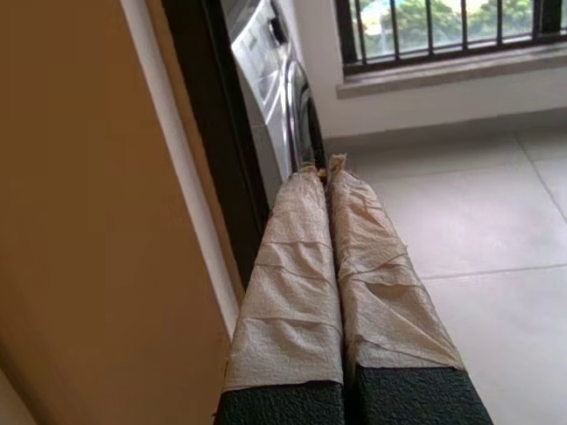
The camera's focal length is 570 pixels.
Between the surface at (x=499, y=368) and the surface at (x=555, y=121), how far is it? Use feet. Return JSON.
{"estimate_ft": 3.9}
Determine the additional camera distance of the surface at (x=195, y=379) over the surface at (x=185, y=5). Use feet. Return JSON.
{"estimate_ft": 0.5}
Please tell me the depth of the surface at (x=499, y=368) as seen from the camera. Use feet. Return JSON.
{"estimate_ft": 4.4}
